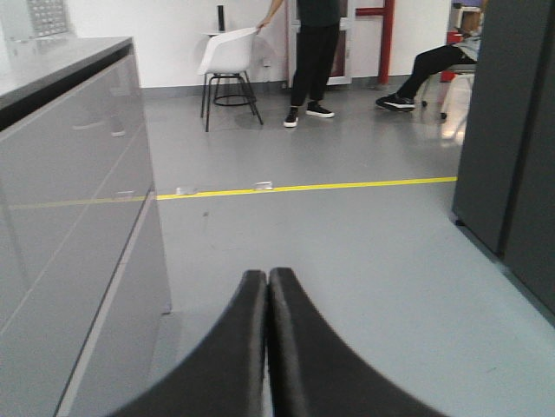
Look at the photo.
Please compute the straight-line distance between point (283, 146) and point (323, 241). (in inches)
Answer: ~52.0 in
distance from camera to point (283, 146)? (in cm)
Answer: ~308.2 cm
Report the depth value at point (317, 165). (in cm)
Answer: ~271.3 cm
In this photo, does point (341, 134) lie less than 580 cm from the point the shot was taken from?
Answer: Yes
